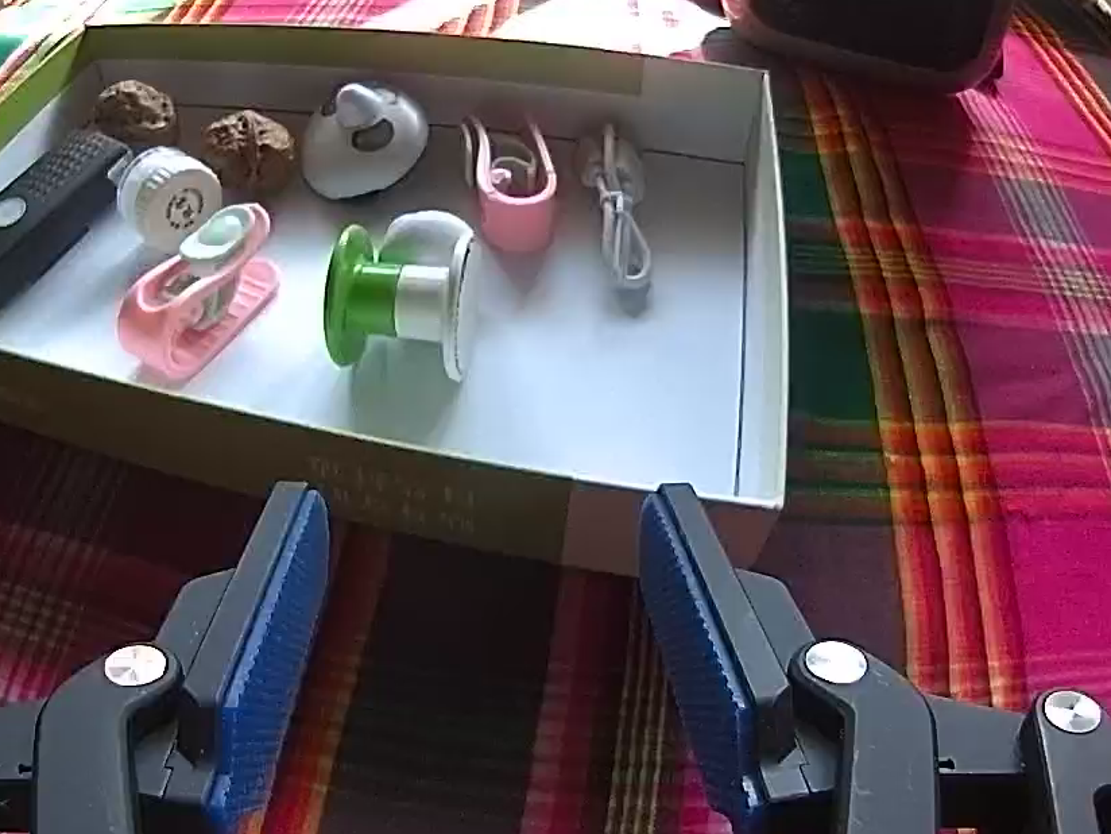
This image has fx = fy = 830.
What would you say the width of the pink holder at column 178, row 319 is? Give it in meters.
Somewhere near 0.03 m.
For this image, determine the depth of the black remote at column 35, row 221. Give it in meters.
About 0.21 m from the camera.
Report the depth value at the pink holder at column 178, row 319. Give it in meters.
The depth is 0.19 m.
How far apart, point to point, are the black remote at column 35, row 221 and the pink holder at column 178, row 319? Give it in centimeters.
7 cm or so.
